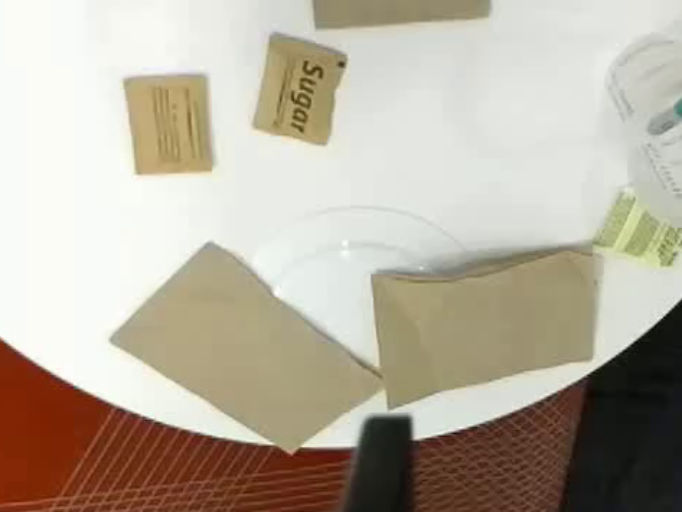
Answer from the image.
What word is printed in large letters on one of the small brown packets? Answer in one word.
Sugar
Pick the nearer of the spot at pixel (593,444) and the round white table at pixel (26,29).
The round white table at pixel (26,29).
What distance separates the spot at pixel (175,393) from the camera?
788 mm.
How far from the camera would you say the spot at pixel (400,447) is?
143 mm.
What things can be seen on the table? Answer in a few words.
Small brown packets, larger brown paper pieces, clear plastic items, and a yellow-green packet.
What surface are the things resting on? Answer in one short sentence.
They are on a white table with a curved edge.
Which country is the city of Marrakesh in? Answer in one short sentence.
Marrakesh is in Morocco.
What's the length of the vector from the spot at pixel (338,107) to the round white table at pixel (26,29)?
183 mm.
